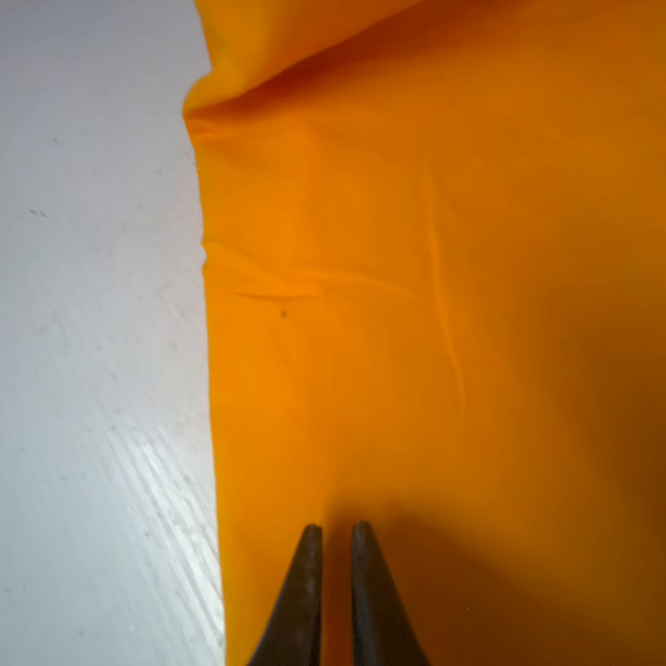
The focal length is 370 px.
TCP correction for the orange cloth near (x=537, y=209): Right by 73 mm, up by 63 mm
gripper approach offset of the orange cloth near (x=537, y=209): 74 mm
